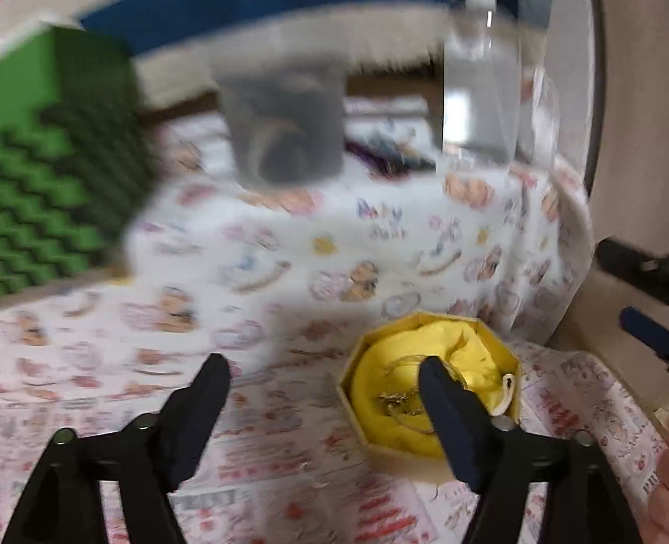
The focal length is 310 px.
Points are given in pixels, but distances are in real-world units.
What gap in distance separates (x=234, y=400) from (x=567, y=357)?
31.3 cm

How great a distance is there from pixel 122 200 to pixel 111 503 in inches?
8.49

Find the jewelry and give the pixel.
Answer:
(399,402)

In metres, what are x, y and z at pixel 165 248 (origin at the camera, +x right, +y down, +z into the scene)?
(-0.099, -0.014, 0.163)

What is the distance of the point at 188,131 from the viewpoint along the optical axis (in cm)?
22.3

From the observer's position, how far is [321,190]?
18.8 centimetres

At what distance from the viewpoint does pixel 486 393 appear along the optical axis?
0.595 ft

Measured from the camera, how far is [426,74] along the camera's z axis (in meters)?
0.291

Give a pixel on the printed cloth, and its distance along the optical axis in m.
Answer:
(273, 445), 0.192 m

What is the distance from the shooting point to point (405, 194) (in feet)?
0.635

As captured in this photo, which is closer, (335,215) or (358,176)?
(335,215)

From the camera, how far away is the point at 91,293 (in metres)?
0.157

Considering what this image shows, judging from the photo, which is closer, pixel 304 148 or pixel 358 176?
pixel 304 148

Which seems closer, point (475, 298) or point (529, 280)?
point (475, 298)

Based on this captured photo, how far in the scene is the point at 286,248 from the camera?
19.1 cm

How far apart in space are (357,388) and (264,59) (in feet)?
0.689

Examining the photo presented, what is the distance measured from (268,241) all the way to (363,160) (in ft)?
0.338

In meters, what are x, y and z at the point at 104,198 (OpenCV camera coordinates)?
(-0.125, -0.041, 0.132)

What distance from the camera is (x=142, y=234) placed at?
158 millimetres
